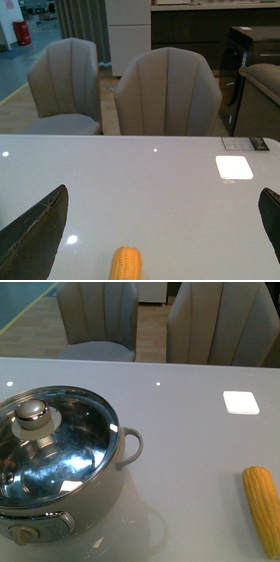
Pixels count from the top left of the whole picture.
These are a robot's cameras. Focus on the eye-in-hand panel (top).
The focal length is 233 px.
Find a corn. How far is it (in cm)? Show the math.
Pixel: (125, 264)
Edge pixels: (111, 263), (141, 263)
Size in pixels = 141 - 111 = 30 px
Actual size: about 4.8 cm
Distance from the camera = focal length * actual size / size in pixels = 233 * 4.8 / 30 = 37.3 cm
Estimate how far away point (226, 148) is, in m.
0.744
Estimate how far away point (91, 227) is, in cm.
49.5
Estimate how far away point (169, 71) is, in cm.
100.8
